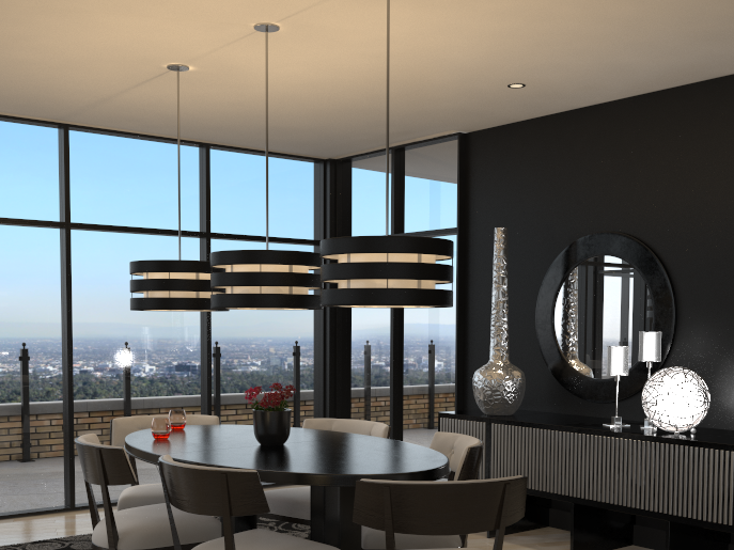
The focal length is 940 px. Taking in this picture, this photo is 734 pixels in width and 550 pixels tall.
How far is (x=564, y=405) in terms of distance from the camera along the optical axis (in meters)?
6.13

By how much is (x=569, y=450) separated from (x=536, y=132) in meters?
2.24

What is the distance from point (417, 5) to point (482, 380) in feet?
8.38

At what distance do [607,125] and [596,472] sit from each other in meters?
2.19

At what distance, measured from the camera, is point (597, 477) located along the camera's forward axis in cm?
516

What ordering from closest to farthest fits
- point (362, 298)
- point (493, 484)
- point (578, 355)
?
point (493, 484)
point (362, 298)
point (578, 355)

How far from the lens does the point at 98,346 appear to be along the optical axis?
6877 mm

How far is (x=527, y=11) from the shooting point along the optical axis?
14.3ft

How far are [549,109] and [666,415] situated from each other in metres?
2.28

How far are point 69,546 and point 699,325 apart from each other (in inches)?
154

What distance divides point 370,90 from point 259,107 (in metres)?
0.85

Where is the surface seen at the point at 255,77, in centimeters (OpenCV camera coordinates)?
(-63, -110, 551)

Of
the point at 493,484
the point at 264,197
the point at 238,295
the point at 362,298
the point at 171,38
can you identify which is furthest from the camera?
the point at 264,197

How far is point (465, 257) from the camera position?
693cm

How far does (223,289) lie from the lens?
516 centimetres

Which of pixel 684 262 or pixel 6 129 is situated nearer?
pixel 684 262

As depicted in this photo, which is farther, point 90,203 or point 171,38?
point 90,203

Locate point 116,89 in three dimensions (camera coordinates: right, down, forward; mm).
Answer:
(-1486, -1093, 5804)

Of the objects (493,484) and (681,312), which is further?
(681,312)

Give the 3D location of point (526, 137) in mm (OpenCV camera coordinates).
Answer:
(1078, -921, 6524)

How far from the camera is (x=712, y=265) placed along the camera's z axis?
5362mm

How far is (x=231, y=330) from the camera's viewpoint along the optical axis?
24.8ft

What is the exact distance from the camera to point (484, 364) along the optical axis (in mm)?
6726
